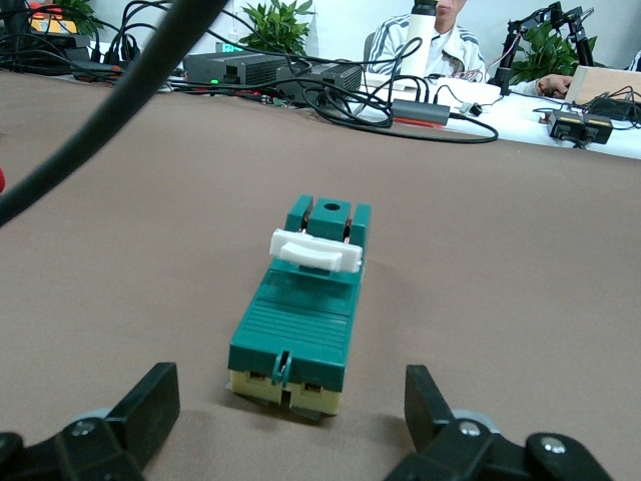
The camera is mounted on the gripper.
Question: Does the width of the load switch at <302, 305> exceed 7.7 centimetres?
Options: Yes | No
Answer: No

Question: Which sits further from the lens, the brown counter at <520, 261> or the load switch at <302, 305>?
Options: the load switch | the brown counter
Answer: the brown counter

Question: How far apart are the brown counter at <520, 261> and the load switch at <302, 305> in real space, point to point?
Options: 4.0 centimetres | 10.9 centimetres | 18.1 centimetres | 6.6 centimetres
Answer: 18.1 centimetres

